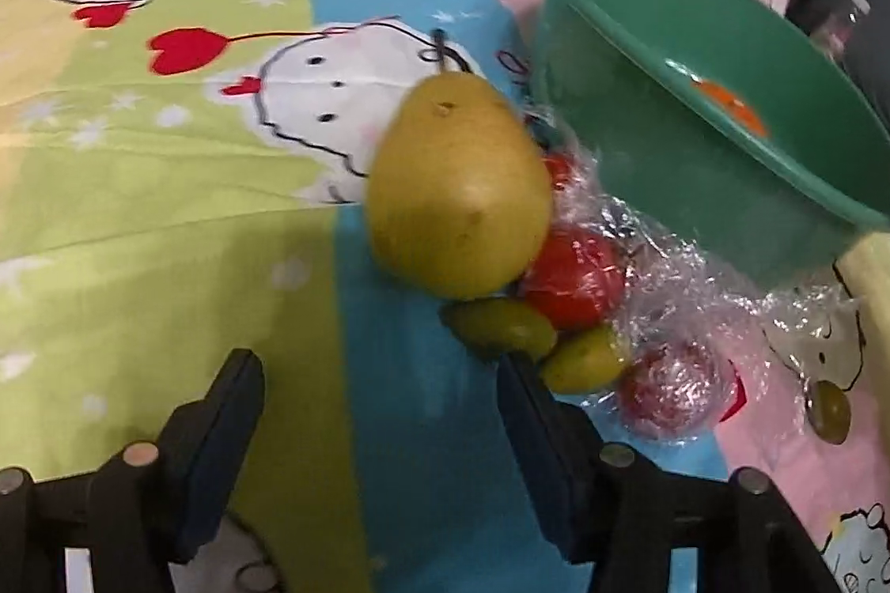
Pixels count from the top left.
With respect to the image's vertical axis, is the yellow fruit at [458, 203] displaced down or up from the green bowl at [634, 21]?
down
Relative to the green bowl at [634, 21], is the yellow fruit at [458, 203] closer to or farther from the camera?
closer
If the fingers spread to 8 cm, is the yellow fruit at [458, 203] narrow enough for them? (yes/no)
yes
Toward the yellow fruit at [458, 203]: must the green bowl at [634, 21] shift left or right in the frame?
left
